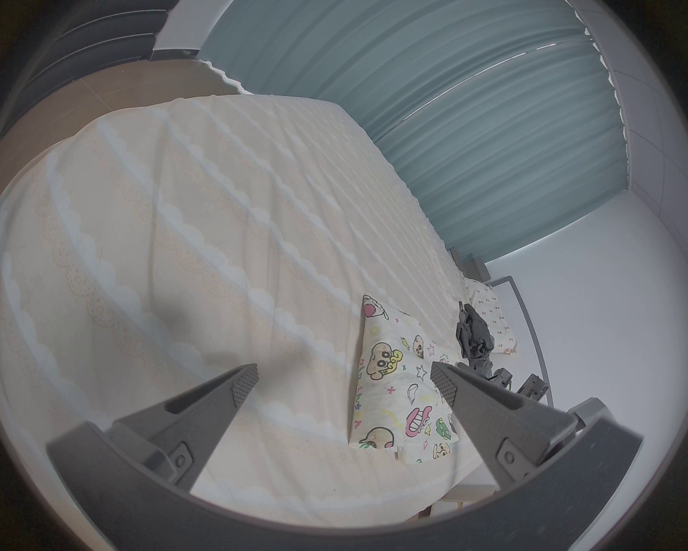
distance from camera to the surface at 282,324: 6.7 in
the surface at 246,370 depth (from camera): 3.1 in
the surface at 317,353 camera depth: 7.3 in
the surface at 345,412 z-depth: 6.8 in
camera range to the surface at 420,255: 25.4 in
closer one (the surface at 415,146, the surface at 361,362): the surface at 361,362
